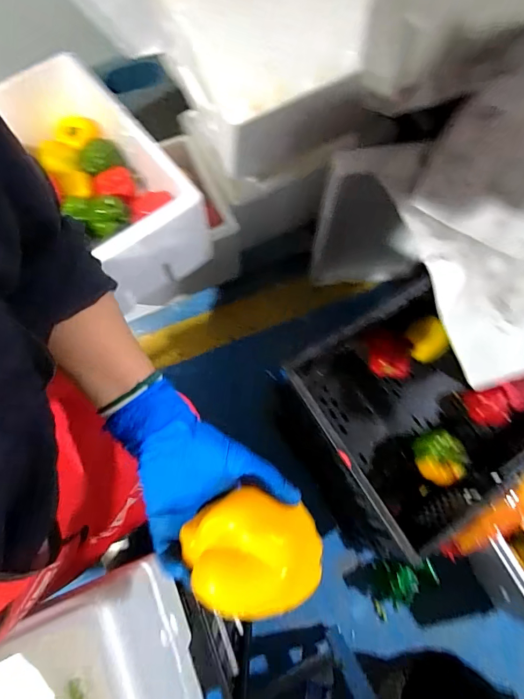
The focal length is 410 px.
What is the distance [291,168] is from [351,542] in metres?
1.010

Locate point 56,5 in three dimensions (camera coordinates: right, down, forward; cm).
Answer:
(-57.9, -97.0, 115.8)

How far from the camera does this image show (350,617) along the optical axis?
3.520 ft

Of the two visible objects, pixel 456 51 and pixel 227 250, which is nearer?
pixel 456 51

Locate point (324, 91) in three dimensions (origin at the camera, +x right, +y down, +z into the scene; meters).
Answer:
(0.117, -0.483, 0.769)

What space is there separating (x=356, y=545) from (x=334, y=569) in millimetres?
87

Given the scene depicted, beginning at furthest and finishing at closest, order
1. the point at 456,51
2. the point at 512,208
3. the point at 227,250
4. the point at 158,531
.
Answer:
1. the point at 227,250
2. the point at 512,208
3. the point at 456,51
4. the point at 158,531

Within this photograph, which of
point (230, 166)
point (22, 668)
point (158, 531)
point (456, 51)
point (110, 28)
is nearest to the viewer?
point (158, 531)

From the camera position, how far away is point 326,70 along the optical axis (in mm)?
758

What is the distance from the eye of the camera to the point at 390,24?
0.738 meters

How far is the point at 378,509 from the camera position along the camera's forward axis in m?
0.665

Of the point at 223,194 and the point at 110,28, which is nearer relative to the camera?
the point at 223,194

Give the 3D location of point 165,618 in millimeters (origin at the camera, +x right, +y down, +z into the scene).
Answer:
(-118, 326, 498)

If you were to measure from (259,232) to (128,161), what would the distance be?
42.6 cm

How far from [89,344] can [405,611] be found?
44.69 inches

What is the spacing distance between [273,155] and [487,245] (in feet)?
1.757

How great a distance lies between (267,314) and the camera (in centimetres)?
136.2

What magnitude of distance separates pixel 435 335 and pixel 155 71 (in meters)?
1.250

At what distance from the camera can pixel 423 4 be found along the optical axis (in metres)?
0.729

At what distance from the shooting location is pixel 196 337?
4.389 ft

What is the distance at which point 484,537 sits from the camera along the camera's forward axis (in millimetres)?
933

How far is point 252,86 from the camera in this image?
75.5 cm

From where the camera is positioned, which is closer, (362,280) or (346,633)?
(346,633)
